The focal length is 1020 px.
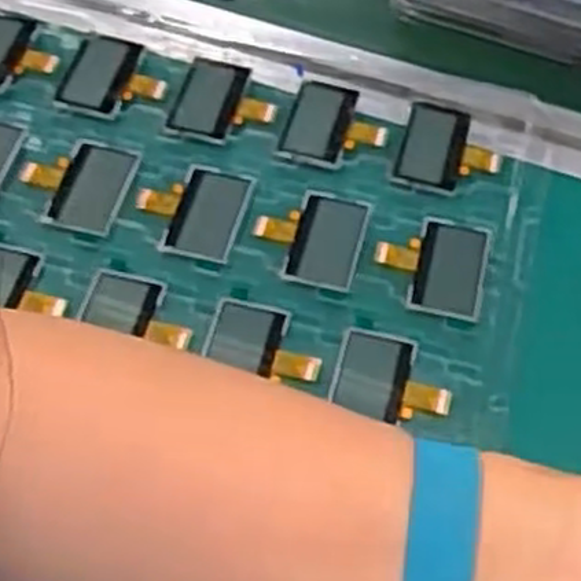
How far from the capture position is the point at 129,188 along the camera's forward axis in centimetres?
47.6

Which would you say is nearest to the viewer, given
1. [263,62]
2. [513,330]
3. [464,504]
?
[464,504]

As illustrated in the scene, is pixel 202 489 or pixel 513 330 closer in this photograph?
pixel 202 489

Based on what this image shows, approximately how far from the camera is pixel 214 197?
472 mm

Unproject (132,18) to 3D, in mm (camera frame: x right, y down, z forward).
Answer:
(-81, -139, 524)

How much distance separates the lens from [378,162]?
0.476m

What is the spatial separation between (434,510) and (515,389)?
0.429ft

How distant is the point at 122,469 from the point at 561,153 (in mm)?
279

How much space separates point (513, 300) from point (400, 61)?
0.144 metres

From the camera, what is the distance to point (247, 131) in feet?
1.589

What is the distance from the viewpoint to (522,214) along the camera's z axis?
46.1 cm

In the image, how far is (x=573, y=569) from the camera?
0.289m

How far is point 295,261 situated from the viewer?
455 millimetres

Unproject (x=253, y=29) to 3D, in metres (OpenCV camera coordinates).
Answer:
(-0.019, -0.134, 0.520)

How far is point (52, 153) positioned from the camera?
0.485 metres

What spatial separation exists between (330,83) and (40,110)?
0.456ft

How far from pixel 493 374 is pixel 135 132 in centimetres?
20.3

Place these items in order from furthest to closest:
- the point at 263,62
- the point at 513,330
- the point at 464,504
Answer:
the point at 263,62 > the point at 513,330 > the point at 464,504

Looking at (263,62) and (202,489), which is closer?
(202,489)

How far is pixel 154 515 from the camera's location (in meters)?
0.303

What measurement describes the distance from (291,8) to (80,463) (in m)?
0.305

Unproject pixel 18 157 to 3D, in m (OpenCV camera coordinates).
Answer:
(-0.125, -0.062, 0.483)
